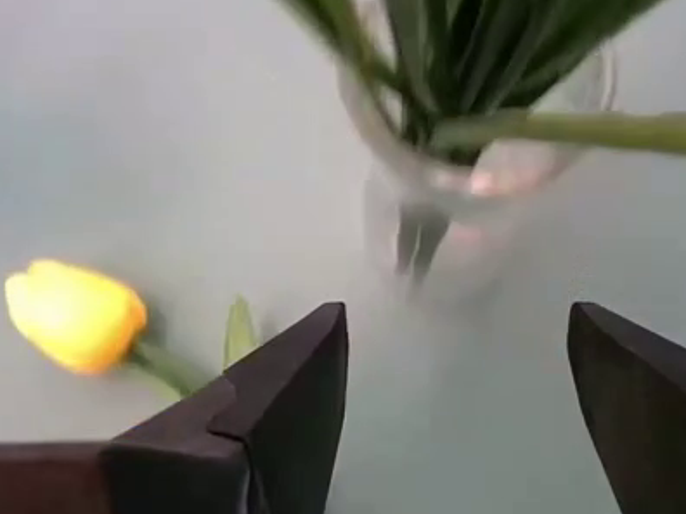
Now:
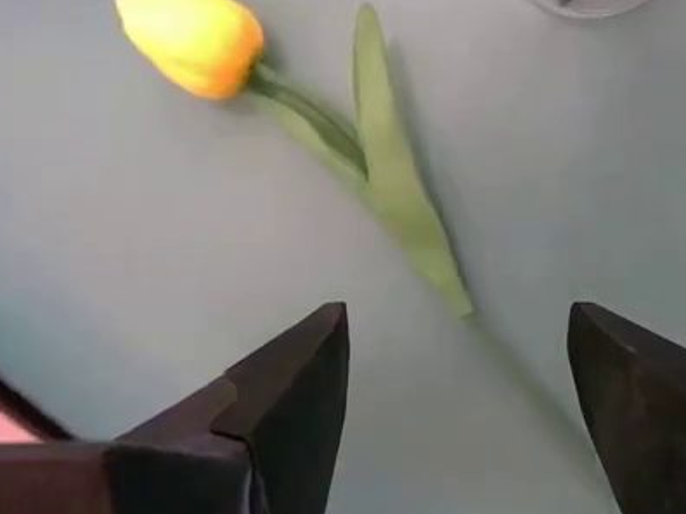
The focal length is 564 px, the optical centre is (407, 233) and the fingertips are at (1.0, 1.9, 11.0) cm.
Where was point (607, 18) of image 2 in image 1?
[450, 306]
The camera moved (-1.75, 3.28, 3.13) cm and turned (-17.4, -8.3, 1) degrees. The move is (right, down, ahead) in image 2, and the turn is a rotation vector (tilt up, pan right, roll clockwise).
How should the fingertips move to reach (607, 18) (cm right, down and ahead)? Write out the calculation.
Match in image 1: (450, 306)
Lens distortion: small
Without the rotation = (450, 306) rotated by (17.4, 8.3, -1) degrees = (535, 131)
Parallax in y = 131 - 18 = 113 px
Pixels from centre = 131 - 233 = -102 px
Depth = (focal length * move down - pixels from centre * move ahead) / parallax = (564 * 3.28 - (-102) * 3.13) / 113 = (1849.92 - (-319.26)) / 113 = 2169.18 / 113 = 19.2 cm
Right of the camera = (x - centre x) * depth / focal length = (607 - 407) * 19.2 / 564 = 6.8 cm
Down from the camera = (y - centre y) * depth / focal length = (18 - 233) * 19.2 / 564 = -7.3 cm
From the fingertips = (right, down, depth) - fingertips = (6.8, -7.3, 19.2) - (1.0, 1.9, 11.0) = (5.8, -9.2, 8.2) cm
Between the fingers? no
